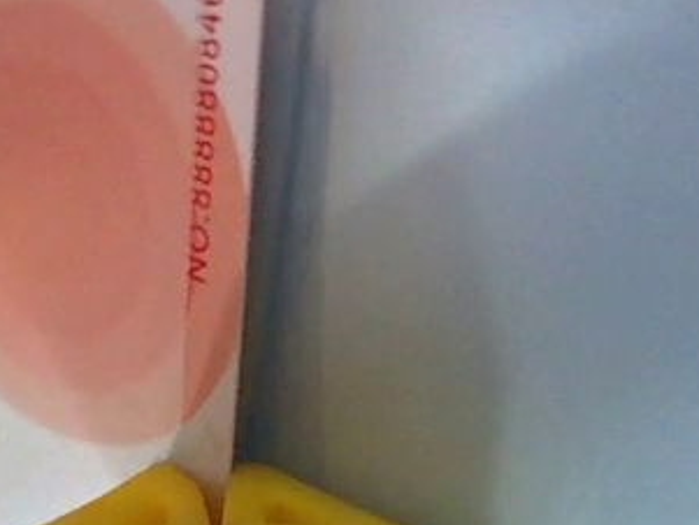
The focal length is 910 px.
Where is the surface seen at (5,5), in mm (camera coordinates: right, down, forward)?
(-36, -27, 88)

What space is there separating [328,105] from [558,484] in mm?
37

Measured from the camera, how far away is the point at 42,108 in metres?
0.089

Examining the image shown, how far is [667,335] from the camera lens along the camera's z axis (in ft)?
0.240

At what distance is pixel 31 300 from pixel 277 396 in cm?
2.9

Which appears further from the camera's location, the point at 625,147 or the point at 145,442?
the point at 145,442

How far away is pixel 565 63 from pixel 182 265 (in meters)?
0.039

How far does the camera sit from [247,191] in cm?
8.1

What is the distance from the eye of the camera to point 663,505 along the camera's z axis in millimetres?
77

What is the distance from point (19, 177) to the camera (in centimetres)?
9.3

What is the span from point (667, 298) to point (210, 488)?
1.79 inches

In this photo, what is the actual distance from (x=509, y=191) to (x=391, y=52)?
1.5 centimetres

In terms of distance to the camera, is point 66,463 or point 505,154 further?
point 66,463

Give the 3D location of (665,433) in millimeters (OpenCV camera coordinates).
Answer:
(24, 13, 75)

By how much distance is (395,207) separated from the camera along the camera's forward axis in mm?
81

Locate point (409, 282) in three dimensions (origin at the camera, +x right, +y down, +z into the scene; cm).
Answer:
(0.5, 0.2, 8.2)

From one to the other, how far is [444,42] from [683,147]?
20 mm

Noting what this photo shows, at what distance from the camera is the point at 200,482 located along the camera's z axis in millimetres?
92

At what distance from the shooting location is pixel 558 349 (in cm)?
7.7

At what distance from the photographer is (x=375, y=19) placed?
7.7 centimetres

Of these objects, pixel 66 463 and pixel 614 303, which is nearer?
pixel 614 303
